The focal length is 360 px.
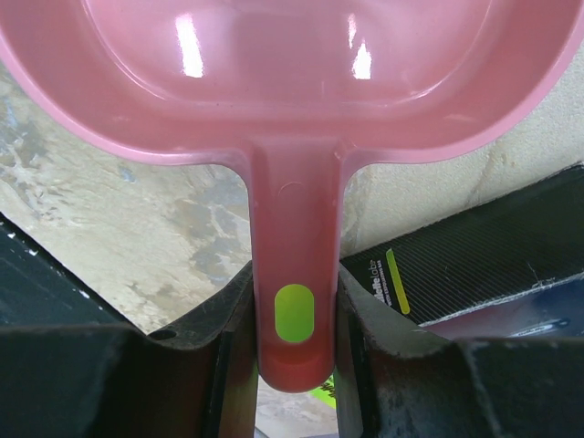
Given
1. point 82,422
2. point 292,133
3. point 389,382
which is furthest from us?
point 292,133

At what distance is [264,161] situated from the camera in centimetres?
10.2

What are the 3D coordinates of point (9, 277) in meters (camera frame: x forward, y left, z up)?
(0.204, 0.167, -0.031)

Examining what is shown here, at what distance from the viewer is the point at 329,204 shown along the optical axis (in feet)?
0.344

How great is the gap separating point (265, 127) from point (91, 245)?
0.449ft

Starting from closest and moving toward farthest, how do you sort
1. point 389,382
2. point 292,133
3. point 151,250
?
point 389,382 < point 292,133 < point 151,250

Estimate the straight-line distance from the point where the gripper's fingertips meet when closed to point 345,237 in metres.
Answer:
0.057

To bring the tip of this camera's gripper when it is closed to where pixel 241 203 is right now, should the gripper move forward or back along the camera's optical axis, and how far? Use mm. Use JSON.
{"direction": "forward", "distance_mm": 28}

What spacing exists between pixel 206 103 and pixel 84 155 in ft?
0.229

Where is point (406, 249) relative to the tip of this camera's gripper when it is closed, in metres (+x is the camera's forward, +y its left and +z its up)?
(0.039, -0.058, 0.005)

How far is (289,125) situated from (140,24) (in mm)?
57

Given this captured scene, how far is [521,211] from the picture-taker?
6.66 inches

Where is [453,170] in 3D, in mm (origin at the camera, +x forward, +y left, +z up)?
(168, -73, 26)

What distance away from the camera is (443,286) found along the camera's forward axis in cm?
16.7

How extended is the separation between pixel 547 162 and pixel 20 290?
296 millimetres

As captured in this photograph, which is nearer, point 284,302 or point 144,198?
point 284,302

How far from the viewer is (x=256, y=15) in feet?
0.369

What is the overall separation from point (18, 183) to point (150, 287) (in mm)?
92

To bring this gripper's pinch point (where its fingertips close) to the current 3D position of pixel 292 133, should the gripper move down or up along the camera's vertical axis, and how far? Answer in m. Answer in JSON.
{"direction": "up", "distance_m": 0.045}

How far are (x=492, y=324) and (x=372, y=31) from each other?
0.139 m

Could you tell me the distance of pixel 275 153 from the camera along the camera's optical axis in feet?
0.333

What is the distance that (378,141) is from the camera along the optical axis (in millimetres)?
103

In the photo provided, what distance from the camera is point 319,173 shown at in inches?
4.05

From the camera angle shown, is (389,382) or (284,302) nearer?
(389,382)

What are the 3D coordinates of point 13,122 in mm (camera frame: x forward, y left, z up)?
(141, 114, 41)

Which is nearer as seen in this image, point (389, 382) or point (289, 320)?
point (389, 382)

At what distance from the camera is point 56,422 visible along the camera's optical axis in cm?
2.9
